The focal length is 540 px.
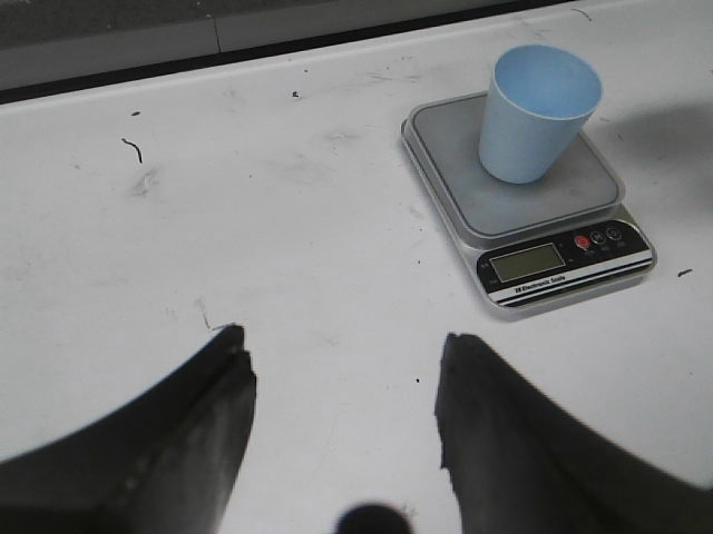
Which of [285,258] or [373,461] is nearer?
[373,461]

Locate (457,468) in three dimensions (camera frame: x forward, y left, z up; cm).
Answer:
(10.9, -2.0, -4.5)

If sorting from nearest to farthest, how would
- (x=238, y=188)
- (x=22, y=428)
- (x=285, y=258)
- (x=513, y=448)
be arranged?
(x=513, y=448)
(x=22, y=428)
(x=285, y=258)
(x=238, y=188)

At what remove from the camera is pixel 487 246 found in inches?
16.33

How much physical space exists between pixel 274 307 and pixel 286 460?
108 millimetres

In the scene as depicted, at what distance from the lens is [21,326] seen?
1.265 ft

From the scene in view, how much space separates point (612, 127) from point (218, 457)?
53.0 cm

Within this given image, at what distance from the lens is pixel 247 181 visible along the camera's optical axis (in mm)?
468

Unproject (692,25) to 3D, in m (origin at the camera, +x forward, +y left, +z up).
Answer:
(0.629, -0.384, 0.249)

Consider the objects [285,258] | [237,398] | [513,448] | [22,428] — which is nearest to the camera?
[513,448]

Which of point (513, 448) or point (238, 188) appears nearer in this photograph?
point (513, 448)

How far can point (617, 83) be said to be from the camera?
565 mm

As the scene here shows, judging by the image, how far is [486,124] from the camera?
408 mm

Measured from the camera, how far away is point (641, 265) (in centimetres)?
41.9

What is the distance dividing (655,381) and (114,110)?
0.500m

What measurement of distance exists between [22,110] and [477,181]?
16.13 inches

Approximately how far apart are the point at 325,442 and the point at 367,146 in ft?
0.861

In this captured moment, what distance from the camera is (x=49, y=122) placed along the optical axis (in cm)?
49.2

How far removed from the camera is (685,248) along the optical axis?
454mm

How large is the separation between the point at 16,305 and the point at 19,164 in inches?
5.44

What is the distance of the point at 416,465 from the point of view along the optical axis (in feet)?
1.148

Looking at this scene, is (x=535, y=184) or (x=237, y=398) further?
(x=535, y=184)

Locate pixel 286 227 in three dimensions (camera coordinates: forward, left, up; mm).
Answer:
(445, 57, 12)
